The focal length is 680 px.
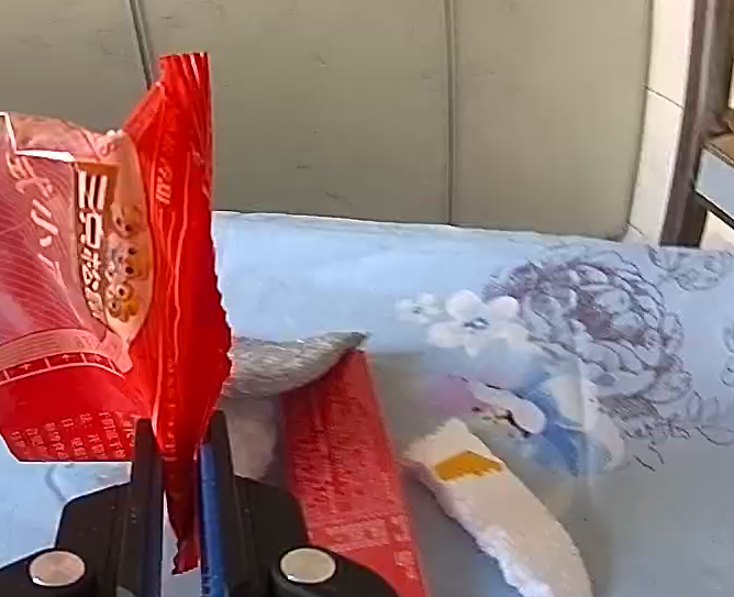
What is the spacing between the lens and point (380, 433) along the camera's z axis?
0.859ft

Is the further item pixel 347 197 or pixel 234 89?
pixel 347 197

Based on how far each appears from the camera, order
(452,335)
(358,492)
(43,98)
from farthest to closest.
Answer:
(43,98), (452,335), (358,492)

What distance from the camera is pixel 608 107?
1010mm

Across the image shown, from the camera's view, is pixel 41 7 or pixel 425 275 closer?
pixel 425 275

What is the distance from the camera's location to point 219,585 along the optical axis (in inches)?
3.04

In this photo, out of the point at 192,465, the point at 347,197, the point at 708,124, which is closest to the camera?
the point at 192,465

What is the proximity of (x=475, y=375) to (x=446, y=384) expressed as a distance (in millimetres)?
15

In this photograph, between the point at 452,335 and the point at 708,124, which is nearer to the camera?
the point at 452,335

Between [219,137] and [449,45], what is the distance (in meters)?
0.332

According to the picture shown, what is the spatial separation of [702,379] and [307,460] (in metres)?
0.204

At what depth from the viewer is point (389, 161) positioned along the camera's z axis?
92.0cm

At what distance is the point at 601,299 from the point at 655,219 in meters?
0.846

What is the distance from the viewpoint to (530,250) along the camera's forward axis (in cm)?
37.0

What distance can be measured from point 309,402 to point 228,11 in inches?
23.72

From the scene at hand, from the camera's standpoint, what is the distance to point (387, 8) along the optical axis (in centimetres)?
79.6

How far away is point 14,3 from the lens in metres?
0.626

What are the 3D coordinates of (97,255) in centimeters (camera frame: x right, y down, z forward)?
(-4.6, -0.7, 11.0)

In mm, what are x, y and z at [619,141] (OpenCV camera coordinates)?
(434, -247, 1059)

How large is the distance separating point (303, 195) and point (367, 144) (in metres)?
0.110

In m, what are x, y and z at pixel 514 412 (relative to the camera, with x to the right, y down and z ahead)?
(0.069, 0.051, 0.303)

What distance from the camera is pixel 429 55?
853 mm

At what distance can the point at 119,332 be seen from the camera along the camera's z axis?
0.114m
